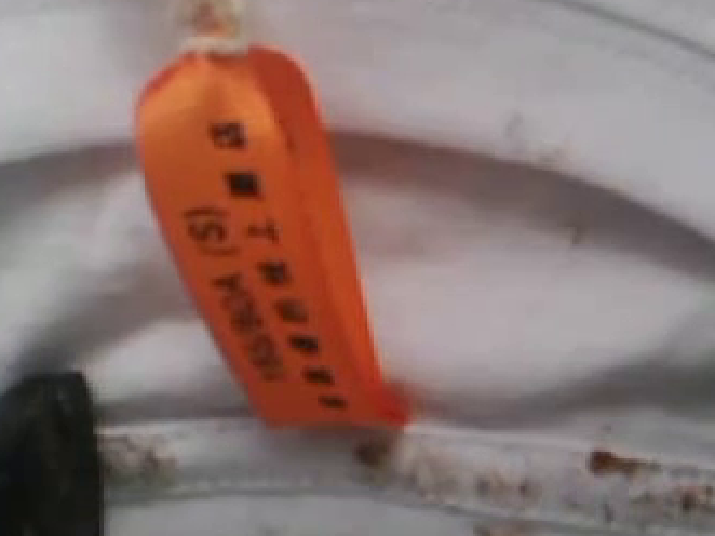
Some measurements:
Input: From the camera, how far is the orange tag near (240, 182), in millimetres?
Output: 96 mm
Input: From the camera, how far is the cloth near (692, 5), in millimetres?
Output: 109 mm
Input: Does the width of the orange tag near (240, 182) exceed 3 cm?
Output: No
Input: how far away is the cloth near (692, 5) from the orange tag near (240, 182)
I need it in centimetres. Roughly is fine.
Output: 5 cm
